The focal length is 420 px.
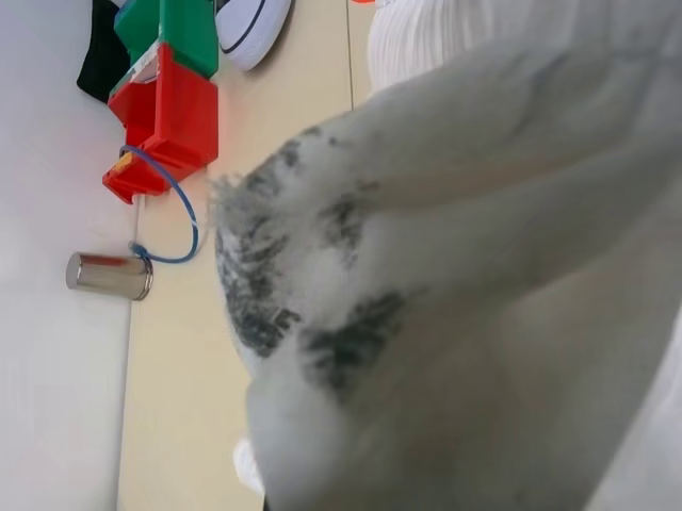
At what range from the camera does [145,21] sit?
55.8 centimetres

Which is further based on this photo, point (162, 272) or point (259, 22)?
point (162, 272)

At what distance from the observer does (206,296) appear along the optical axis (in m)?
0.454

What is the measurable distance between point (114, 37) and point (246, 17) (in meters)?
0.322

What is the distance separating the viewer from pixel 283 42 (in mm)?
431

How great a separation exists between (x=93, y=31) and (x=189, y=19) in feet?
0.667

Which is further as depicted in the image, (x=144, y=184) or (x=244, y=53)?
(x=144, y=184)

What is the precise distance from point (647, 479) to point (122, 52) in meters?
0.729

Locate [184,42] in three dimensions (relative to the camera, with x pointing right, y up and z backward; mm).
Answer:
(-178, 248, -478)

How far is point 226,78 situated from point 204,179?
0.122m

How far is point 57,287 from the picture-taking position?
1.708 feet

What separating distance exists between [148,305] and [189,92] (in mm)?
270

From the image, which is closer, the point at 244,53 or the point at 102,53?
the point at 244,53

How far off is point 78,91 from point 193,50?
0.206m

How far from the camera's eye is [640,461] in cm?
17.4

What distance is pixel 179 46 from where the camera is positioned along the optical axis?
0.471 m

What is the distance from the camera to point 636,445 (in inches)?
6.94

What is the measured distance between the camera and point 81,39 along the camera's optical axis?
22.95 inches

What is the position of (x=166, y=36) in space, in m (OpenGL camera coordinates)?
(-0.190, 0.244, -0.459)

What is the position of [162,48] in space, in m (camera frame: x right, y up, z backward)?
(-0.190, 0.226, -0.448)

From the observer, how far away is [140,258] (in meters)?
0.560
